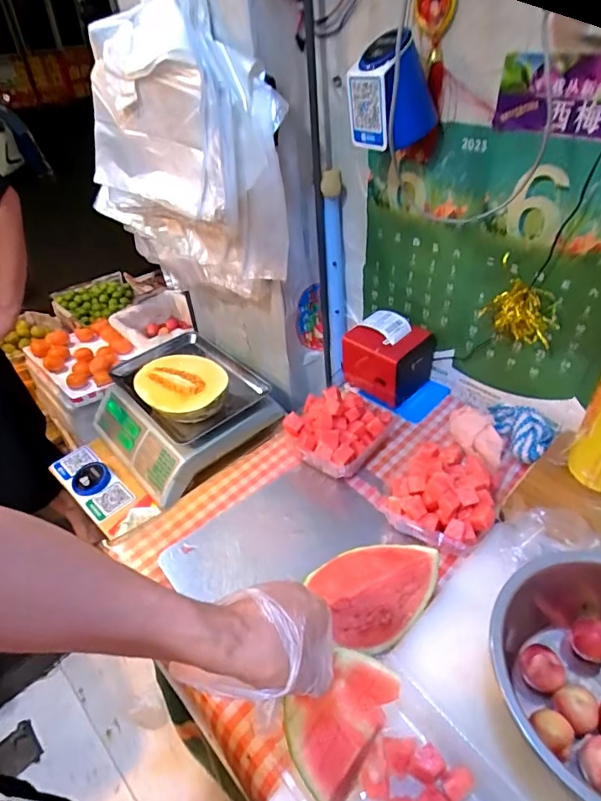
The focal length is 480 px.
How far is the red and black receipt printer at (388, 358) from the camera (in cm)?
90.0
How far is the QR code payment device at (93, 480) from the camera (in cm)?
104.3
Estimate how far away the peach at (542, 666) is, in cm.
50.6
